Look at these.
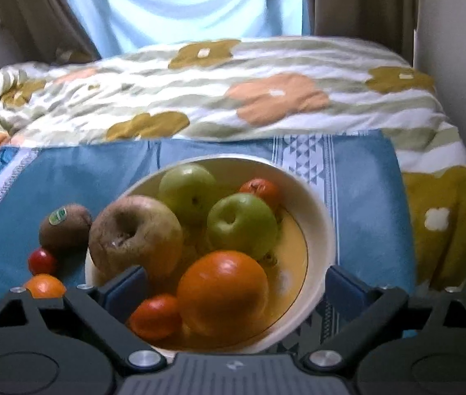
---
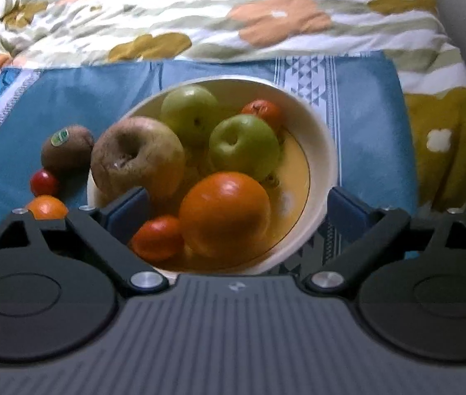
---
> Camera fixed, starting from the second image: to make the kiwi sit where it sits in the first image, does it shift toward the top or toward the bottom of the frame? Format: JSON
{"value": "toward the bottom"}
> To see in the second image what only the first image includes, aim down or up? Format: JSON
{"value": "up"}
